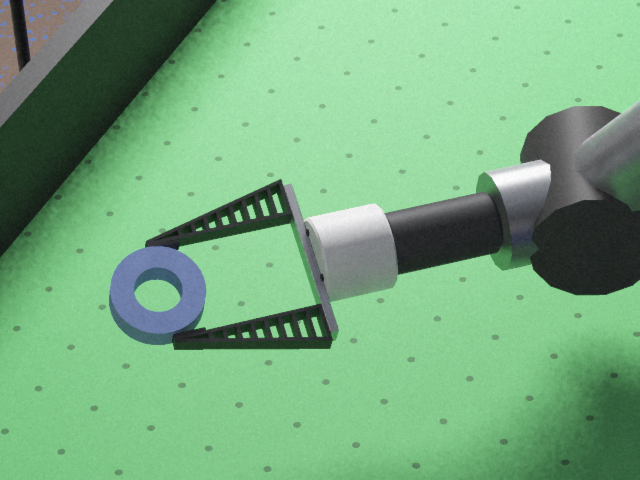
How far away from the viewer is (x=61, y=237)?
1.883m

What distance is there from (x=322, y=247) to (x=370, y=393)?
144 millimetres

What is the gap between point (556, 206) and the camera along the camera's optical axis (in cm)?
167.6

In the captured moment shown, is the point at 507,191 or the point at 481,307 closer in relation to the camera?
the point at 507,191

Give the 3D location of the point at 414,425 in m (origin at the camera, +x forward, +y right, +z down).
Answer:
(1.734, 0.065, 0.127)

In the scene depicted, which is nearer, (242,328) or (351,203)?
(242,328)

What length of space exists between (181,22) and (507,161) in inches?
11.82

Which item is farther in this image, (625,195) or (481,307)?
(481,307)

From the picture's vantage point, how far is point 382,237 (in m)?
1.670

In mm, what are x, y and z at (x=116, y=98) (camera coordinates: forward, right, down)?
(1971, -159, -110)

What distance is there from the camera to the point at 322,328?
1668 millimetres

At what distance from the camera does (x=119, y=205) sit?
190.8cm

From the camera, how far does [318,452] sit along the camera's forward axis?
5.635 feet

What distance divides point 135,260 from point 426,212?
198mm

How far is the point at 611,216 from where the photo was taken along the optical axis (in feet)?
5.504

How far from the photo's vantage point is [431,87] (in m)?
2.002

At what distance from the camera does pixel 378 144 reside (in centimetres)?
195.2

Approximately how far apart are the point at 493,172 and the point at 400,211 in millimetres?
70

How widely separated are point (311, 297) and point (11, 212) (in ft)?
0.763

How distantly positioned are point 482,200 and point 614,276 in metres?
0.105

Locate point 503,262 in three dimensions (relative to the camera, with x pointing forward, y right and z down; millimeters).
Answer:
(1715, 125, 15)
